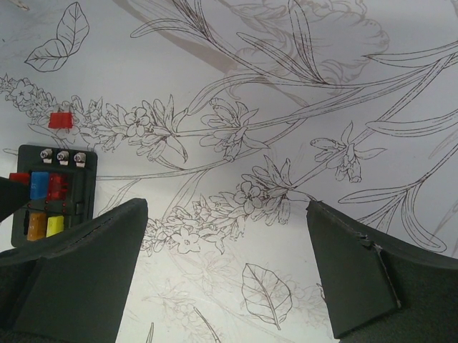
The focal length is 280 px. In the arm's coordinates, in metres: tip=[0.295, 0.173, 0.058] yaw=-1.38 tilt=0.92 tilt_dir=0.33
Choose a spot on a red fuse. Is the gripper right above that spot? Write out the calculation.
Red fuse: at (58, 189)
Going straight down, the gripper lands at: (237, 200)
Error right in the image ≈ -0.127 m
Error up in the image ≈ 0.009 m
Image right, in the arm's axes = (cos(yaw), sin(yaw)) = (cos(-1.38), sin(-1.38)) = (0.190, -0.982)
Image up, in the arm's axes = (-sin(yaw), cos(yaw)) = (0.982, 0.190)
Move = error right × image right + error up × image up = -0.127 × (0.190, -0.982) + 0.009 × (0.982, 0.190) = (-0.015, 0.126) m
Target = tip + move = (0.295, 0.173) + (-0.015, 0.126) = (0.280, 0.299) m
Length of the move = √((-0.015)² + 0.126²) = 0.127 m
Lined up (within 0.02 m)? 0.127 ≥ 0.02, so no
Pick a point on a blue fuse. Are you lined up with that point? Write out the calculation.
Blue fuse: at (40, 178)
Going straight down, the gripper lands at: (237, 200)
Error right in the image ≈ -0.135 m
Error up in the image ≈ 0.017 m
Image right, in the arm's axes = (cos(yaw), sin(yaw)) = (cos(-1.38), sin(-1.38)) = (0.190, -0.982)
Image up, in the arm's axes = (-sin(yaw), cos(yaw)) = (0.982, 0.190)
Move = error right × image right + error up × image up = -0.135 × (0.190, -0.982) + 0.017 × (0.982, 0.190) = (-0.009, 0.136) m
Target = tip + move = (0.295, 0.173) + (-0.009, 0.136) = (0.286, 0.309) m
Length of the move = √((-0.009)² + 0.136²) = 0.136 m
Lined up (within 0.02 m)? 0.136 ≥ 0.02, so no
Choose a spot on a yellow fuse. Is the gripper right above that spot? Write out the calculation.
Yellow fuse: at (54, 221)
Going straight down, the gripper lands at: (237, 200)
Error right in the image ≈ -0.125 m
Error up in the image ≈ -0.014 m
Image right, in the arm's axes = (cos(yaw), sin(yaw)) = (cos(-1.38), sin(-1.38)) = (0.190, -0.982)
Image up, in the arm's axes = (-sin(yaw), cos(yaw)) = (0.982, 0.190)
Move = error right × image right + error up × image up = -0.125 × (0.190, -0.982) + (-0.014) × (0.982, 0.190) = (-0.037, 0.120) m
Target = tip + move = (0.295, 0.173) + (-0.037, 0.120) = (0.258, 0.293) m
Length of the move = √((-0.037)² + 0.120²) = 0.126 m
Lined up (within 0.02 m)? 0.126 ≥ 0.02, so no
